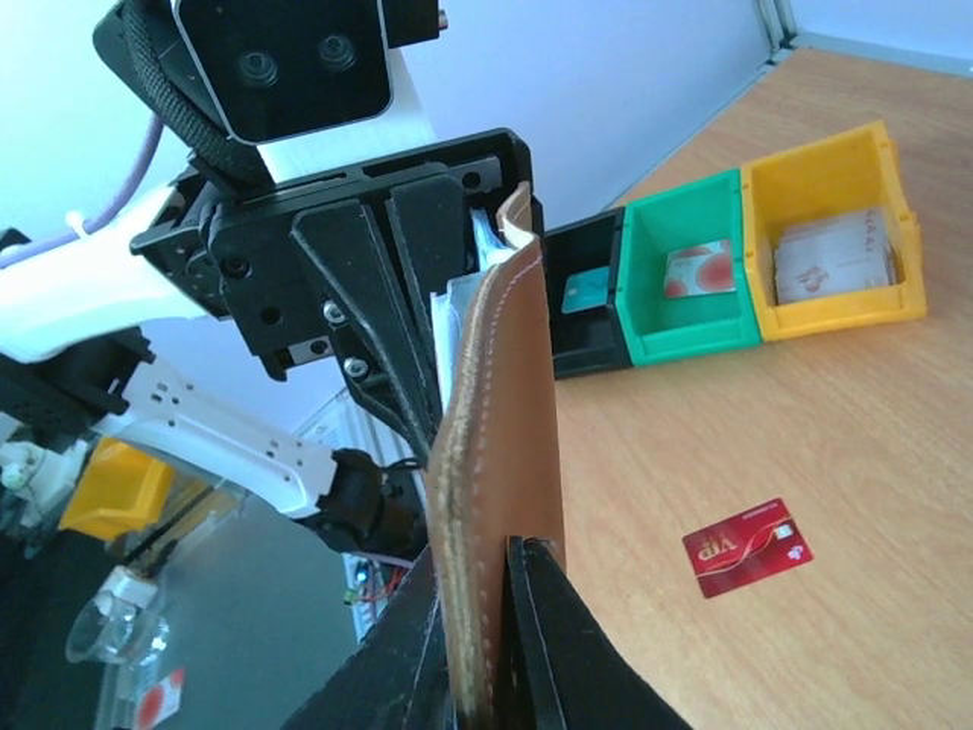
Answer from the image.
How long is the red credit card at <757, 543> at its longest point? 85 millimetres
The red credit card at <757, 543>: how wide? 50 millimetres
